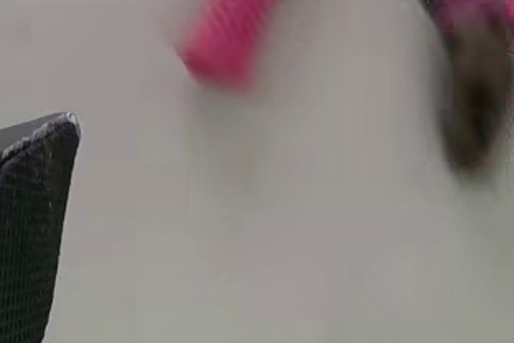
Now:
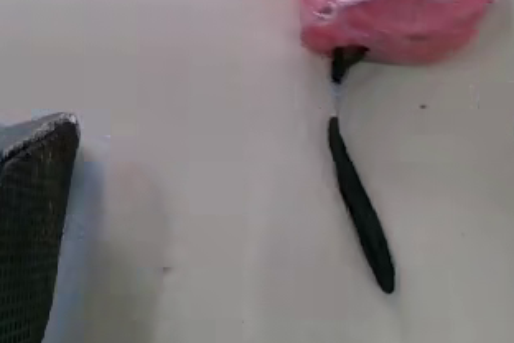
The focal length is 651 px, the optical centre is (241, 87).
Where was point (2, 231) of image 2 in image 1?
on the gripper
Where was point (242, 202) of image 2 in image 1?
out of view
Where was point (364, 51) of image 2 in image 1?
out of view
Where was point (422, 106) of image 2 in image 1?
out of view
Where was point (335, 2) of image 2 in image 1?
out of view
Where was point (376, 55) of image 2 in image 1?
out of view
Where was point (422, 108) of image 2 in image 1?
out of view
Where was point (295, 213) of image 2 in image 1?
out of view
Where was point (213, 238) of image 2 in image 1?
out of view
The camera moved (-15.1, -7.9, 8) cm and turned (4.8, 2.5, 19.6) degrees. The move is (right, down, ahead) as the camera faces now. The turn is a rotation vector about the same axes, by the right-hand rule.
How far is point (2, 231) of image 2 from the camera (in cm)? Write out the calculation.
Same point in image 1: it moves with the camera, so can't triangulate
Depth by eye ≈ 7.2 cm
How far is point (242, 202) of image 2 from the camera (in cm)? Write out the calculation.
Same point in image 1: out of view, so can't triangulate
Depth by eye ≈ 17.1 cm
